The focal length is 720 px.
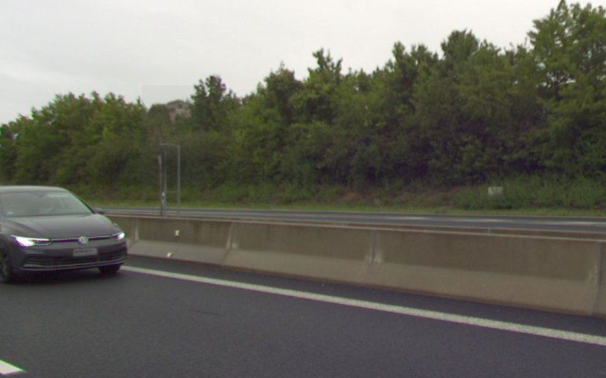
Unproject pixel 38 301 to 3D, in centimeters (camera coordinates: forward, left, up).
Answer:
(1210, 402, -169)

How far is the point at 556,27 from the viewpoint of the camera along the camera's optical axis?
40173 millimetres

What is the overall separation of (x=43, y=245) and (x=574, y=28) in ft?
112

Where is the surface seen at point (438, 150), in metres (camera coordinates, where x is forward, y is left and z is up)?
(42.28, -8.05, 2.22)

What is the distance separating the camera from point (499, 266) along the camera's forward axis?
8.41m

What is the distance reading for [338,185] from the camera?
48552 mm

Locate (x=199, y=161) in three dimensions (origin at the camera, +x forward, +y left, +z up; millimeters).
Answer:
(17407, 2329, 633)

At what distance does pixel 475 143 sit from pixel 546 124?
4.13 meters

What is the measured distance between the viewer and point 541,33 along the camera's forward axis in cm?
3934

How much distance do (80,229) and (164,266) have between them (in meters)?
1.87

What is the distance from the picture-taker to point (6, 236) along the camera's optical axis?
1215 centimetres

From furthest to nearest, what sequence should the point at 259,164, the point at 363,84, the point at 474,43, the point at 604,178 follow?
the point at 363,84 → the point at 259,164 → the point at 474,43 → the point at 604,178

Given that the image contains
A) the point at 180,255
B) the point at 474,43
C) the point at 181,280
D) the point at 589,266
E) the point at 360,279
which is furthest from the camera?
the point at 474,43

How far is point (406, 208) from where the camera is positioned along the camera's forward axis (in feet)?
138

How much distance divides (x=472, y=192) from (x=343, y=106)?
11807 millimetres

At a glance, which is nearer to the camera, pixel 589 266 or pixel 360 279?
pixel 589 266

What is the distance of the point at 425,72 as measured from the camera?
47.7 metres

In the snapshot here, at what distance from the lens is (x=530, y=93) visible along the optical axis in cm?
4085

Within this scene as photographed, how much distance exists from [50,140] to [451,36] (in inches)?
1920

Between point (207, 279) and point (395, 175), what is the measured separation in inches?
1399

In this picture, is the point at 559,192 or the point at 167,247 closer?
the point at 167,247

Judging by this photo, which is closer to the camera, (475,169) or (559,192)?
(559,192)

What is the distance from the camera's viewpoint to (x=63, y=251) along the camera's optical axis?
12.3 m
